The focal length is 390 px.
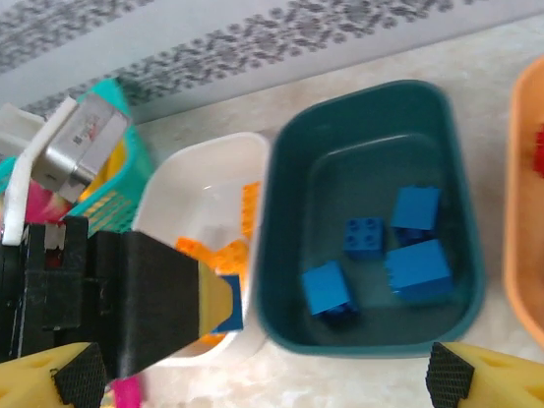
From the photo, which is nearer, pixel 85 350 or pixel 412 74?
pixel 85 350

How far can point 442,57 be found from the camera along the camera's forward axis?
0.443 meters

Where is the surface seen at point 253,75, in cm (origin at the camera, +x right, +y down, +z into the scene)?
(-2.7, -18.2, 55.3)

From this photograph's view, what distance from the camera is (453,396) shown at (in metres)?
0.082

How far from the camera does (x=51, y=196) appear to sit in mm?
536

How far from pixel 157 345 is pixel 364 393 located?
7.94 inches

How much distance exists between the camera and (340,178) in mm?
410

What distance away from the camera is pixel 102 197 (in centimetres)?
42.3

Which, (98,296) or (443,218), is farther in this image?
(443,218)

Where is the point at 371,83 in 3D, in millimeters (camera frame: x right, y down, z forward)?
(120, -146, 472)

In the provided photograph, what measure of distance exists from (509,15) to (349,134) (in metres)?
0.215

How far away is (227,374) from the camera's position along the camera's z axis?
0.350 meters

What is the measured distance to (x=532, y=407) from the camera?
61 mm

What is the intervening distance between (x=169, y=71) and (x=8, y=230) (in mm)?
476

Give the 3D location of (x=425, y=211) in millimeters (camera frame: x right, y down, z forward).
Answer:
(123, 6, 313)

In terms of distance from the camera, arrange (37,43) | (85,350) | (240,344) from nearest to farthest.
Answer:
(85,350), (240,344), (37,43)

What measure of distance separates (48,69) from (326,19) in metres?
0.450

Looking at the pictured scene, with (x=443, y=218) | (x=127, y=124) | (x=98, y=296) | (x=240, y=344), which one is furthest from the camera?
(x=443, y=218)

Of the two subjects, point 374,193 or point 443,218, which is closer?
point 443,218

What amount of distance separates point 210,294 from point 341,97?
26.9cm

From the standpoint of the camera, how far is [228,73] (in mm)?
558

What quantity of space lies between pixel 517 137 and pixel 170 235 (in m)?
0.360

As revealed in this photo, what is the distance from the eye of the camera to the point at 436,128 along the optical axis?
36.1 cm
